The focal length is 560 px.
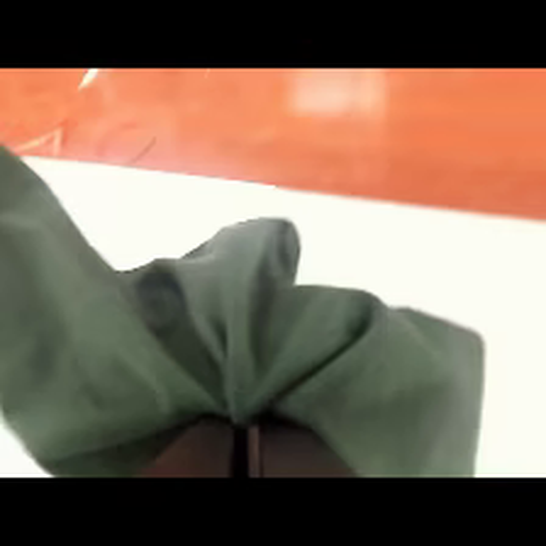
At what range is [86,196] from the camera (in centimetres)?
88.3

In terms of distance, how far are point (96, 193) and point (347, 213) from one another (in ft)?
1.310

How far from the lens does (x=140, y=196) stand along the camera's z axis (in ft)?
2.801

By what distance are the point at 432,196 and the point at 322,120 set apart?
7.75 inches

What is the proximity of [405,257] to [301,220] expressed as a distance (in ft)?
0.486

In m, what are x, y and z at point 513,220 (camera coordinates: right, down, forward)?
(0.327, -0.098, 0.664)

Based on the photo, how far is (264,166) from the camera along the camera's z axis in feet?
2.637

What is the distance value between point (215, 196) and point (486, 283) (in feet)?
1.259

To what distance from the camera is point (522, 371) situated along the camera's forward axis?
59.1 centimetres

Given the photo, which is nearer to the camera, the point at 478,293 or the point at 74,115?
the point at 478,293

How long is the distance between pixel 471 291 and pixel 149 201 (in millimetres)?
470

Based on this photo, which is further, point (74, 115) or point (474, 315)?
point (74, 115)

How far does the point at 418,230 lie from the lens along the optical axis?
27.23 inches

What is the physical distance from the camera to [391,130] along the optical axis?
2.464 ft

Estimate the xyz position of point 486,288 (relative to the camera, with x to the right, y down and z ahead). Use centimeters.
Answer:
(28.4, -1.7, 63.7)

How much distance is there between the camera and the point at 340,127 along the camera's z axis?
0.781m

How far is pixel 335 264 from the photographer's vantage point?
707mm

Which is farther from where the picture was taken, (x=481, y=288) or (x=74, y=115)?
(x=74, y=115)

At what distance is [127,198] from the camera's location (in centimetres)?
85.7

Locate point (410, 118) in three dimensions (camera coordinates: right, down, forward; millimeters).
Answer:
(231, -247, 744)

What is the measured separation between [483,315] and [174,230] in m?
0.424
